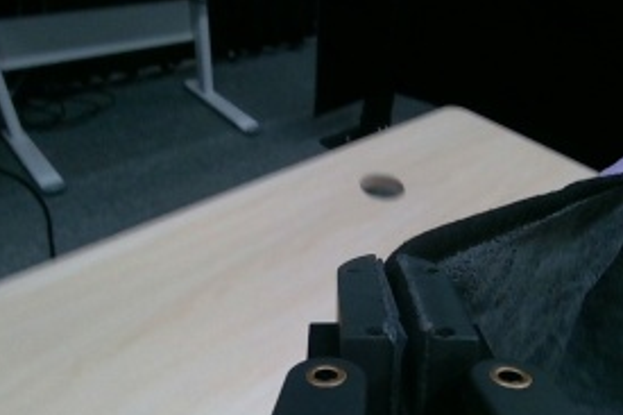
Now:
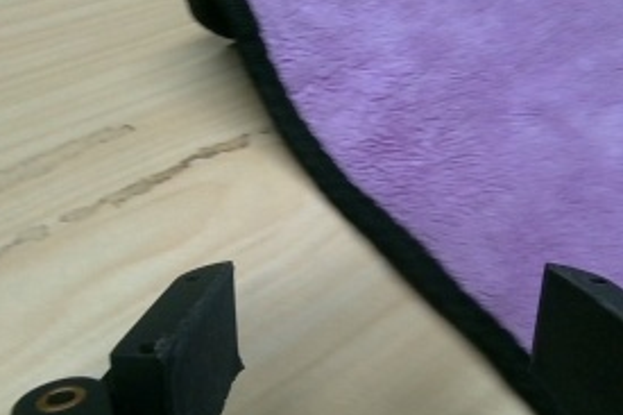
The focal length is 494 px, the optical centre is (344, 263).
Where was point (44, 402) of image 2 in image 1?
on the gripper
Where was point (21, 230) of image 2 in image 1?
out of view
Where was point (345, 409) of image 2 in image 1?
out of view
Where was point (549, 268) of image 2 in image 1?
on the gripper
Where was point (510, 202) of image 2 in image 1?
out of view
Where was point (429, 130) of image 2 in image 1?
out of view
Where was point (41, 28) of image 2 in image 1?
out of view
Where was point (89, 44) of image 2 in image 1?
out of view
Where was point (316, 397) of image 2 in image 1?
out of view
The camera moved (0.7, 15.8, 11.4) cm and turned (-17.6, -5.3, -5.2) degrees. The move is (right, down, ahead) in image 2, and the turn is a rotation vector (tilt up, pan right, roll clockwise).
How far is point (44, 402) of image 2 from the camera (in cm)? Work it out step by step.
In image 1: it moves with the camera, so can't triangulate
Depth ≈ 6.3 cm
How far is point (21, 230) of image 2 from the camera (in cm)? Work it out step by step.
In image 1: out of view, so can't triangulate
Depth ≈ 13.9 cm
